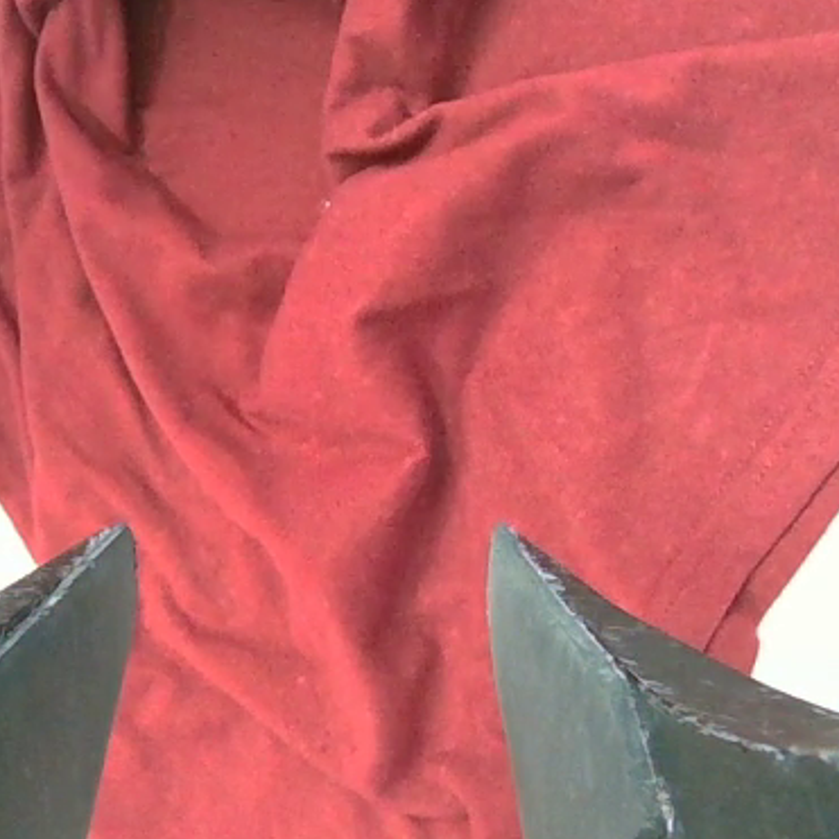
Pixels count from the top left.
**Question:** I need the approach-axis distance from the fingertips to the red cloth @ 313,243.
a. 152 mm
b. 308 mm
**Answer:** a.

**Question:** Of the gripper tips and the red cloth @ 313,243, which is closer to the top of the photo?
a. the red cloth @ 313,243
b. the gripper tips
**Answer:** a.

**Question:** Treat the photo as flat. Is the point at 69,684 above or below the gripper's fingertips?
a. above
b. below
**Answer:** b.

